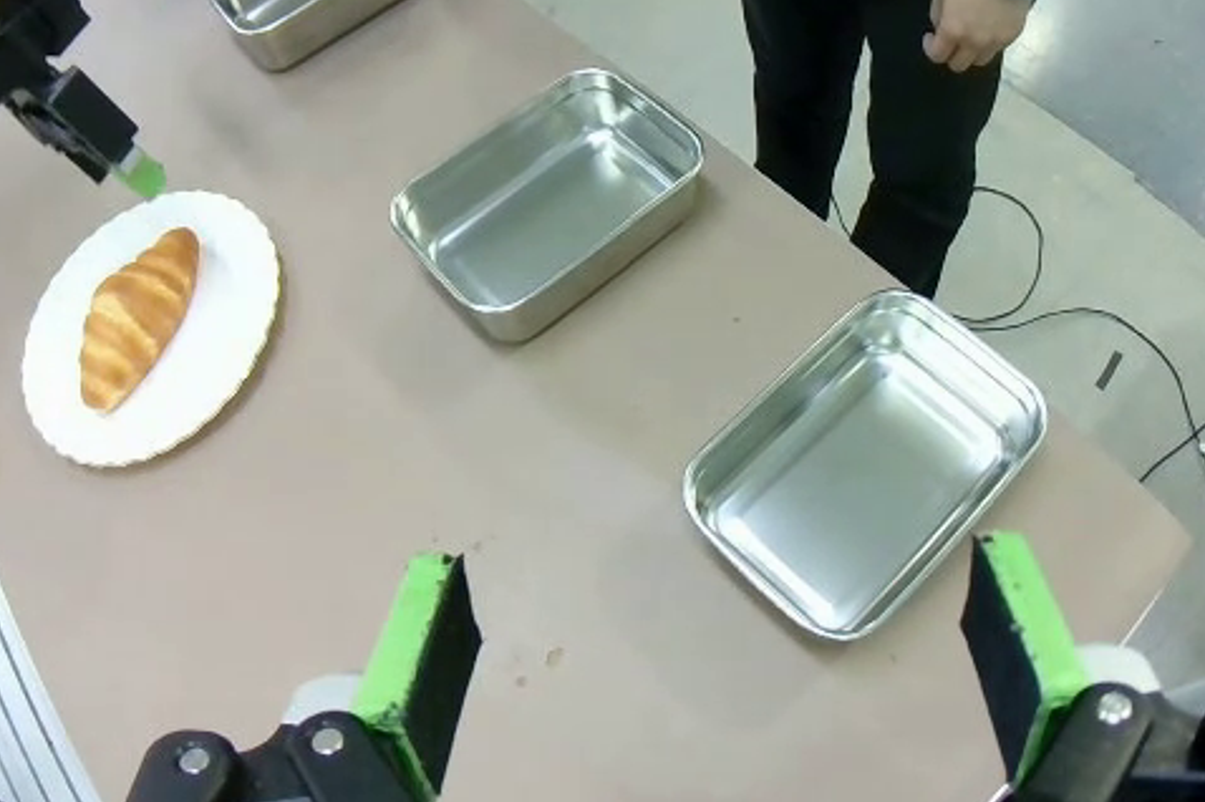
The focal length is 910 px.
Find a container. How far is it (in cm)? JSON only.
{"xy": [550, 203], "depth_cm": 62.0}
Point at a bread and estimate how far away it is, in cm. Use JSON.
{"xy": [142, 303], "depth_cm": 55.2}
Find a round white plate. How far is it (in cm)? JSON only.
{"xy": [213, 349], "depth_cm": 56.4}
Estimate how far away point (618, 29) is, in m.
2.044
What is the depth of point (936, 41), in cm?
80.2
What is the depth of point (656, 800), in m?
0.423
